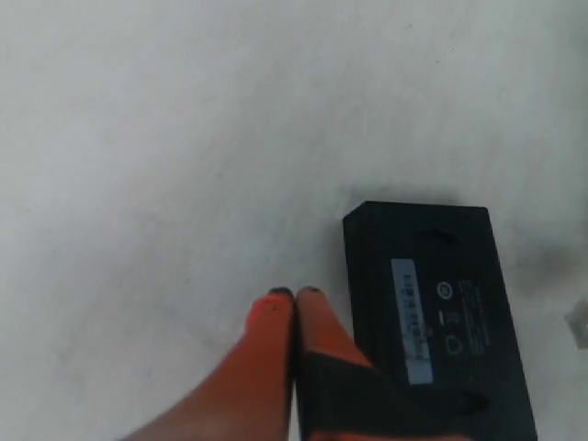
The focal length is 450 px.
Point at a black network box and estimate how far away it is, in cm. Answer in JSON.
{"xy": [434, 326], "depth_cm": 14.8}
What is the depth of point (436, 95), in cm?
22.7
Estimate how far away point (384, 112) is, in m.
0.213
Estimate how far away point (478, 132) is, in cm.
22.6
